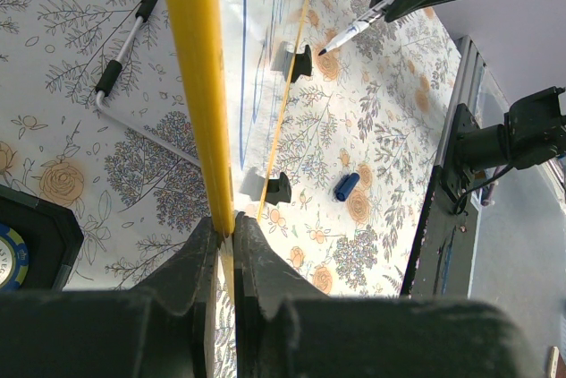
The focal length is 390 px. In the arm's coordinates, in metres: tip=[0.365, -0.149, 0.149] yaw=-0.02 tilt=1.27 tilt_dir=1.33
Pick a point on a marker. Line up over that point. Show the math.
Marker: at (375, 12)
Going straight down, the gripper lands at: (114, 260)
Offset right in the picture ≈ 0.140 m
Offset up in the picture ≈ 0.184 m
Picture right, in the arm's axes = (cos(yaw), sin(yaw)) = (cos(-0.02), sin(-0.02)) = (1.000, -0.020)
Picture up, in the arm's axes = (-sin(yaw), cos(yaw)) = (0.020, 1.000)
Move = offset right · picture right + offset up · picture up = 0.140 · (1.000, -0.020) + 0.184 · (0.020, 1.000) = (0.144, 0.181) m
Target = tip + move = (0.365, -0.149) + (0.144, 0.181) = (0.509, 0.032) m
Distance to move = √(0.144² + 0.181²) = 0.231 m
Lined up before moving (within 0.02 m)? 0.231 ≥ 0.02, so no
